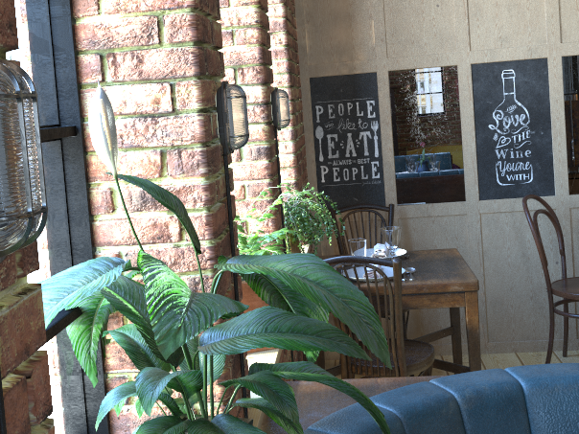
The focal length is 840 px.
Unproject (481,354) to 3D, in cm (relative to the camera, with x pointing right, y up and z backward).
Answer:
(109, -77, -494)

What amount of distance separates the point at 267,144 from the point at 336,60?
2.05 m

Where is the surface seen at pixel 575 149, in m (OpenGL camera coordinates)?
(1.58, 0.37, -4.75)

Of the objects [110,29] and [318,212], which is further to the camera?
[318,212]

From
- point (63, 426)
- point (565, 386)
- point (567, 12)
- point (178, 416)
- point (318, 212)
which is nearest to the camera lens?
point (178, 416)

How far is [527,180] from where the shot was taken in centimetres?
479

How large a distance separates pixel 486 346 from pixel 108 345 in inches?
141

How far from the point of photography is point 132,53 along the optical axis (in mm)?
1620

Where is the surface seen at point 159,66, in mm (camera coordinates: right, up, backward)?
(-254, 293, -1619)

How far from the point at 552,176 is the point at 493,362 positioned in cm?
108

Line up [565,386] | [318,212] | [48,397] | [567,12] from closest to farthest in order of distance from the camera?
1. [48,397]
2. [565,386]
3. [318,212]
4. [567,12]

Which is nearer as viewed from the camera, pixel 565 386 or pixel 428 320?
pixel 565 386

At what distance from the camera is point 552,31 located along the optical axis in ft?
15.3

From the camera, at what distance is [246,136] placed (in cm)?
177

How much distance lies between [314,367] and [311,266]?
0.27 m

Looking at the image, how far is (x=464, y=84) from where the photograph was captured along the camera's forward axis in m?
4.73

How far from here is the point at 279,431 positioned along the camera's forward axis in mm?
1923

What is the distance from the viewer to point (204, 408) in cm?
136

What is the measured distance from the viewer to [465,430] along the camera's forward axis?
1.99 metres

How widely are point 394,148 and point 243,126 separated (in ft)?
10.3

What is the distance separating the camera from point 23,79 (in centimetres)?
59

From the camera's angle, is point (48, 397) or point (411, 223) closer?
point (48, 397)

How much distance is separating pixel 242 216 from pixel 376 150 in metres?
2.08
